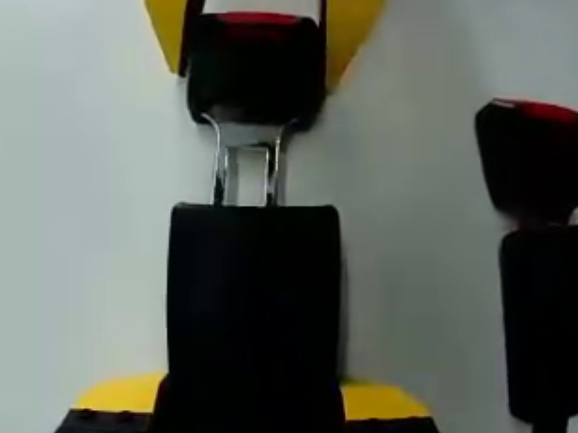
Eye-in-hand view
Is the spot at pixel 44,417 more distant from the camera than 0.2 m?
Answer: no
dist the spot at pixel 539,72 to the spot at pixel 139,179 in metres?
Answer: 0.210 m
depth of the spot at pixel 211,192
Report lengths in metres.
Answer: 0.146 m
Find the depth of the spot at pixel 539,72. Report lengths in metres.
Answer: 0.179 m
How far is the spot at pixel 201,229 away from the spot at pixel 468,394 in metres?
Answer: 0.117 m
Who is nearer to the camera, the spot at pixel 201,229 or the spot at pixel 96,267?
Answer: the spot at pixel 201,229
Quick one: depth of the spot at pixel 139,179 in metres?
Answer: 0.146 m
Where along the depth axis is the spot at pixel 468,394, counting from the camera in metres?
Answer: 0.132 m
